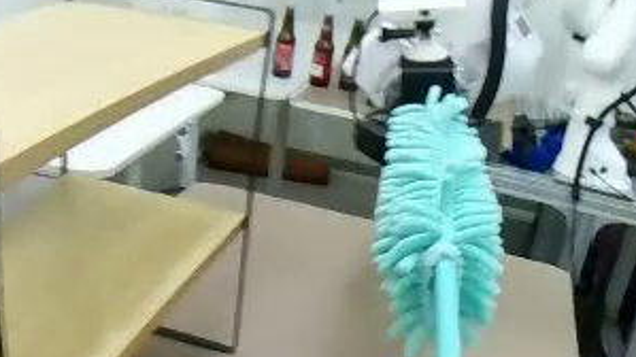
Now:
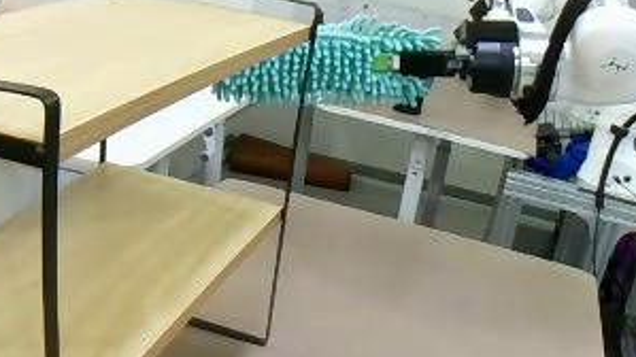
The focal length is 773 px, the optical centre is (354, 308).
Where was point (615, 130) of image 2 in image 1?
[590, 121]
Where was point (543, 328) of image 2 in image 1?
[515, 327]
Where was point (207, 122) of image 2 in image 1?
[179, 122]
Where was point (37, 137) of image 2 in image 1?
out of view
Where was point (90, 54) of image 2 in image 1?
[37, 73]
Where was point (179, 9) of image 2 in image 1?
[134, 19]
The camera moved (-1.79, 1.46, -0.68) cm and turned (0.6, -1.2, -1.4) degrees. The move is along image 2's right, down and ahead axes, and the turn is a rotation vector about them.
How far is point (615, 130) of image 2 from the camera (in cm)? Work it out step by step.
Same point in image 1: (590, 121)
Lens distortion: too large to triangulate
Estimated depth ≈ 192.3 cm
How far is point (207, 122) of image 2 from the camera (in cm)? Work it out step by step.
Same point in image 1: (179, 122)
Lens distortion: too large to triangulate
Estimated depth ≈ 145.7 cm
